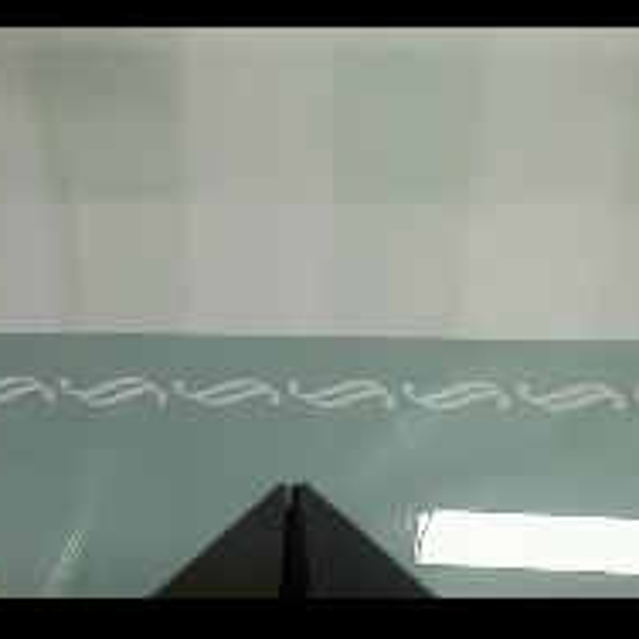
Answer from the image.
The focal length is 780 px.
Quick one: depth of the surface at (175, 327) in mm? Tell me briefly.
Answer: From where the picture was taken, the surface at (175, 327) is about 255 mm away.
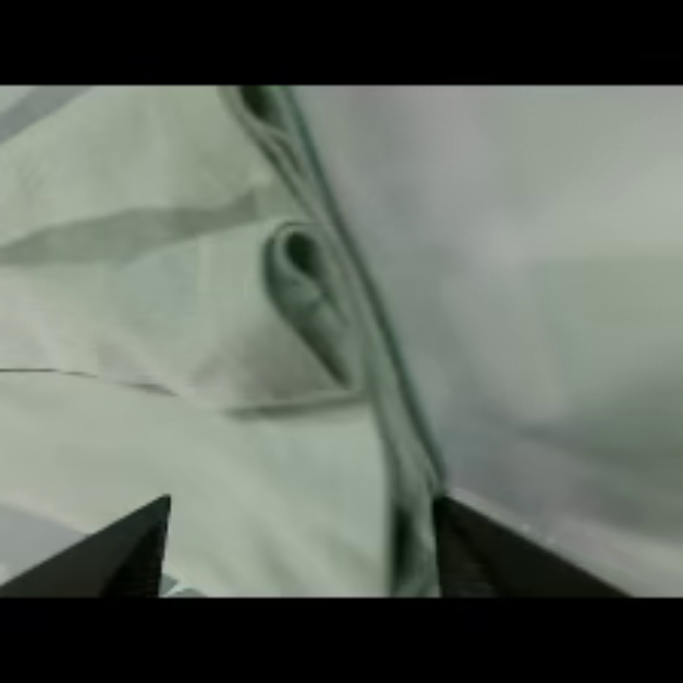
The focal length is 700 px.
Quick one: depth of the surface at (394, 233) in mm? Tell me briefly.
Answer: From where the picture was taken, the surface at (394, 233) is about 161 mm away.
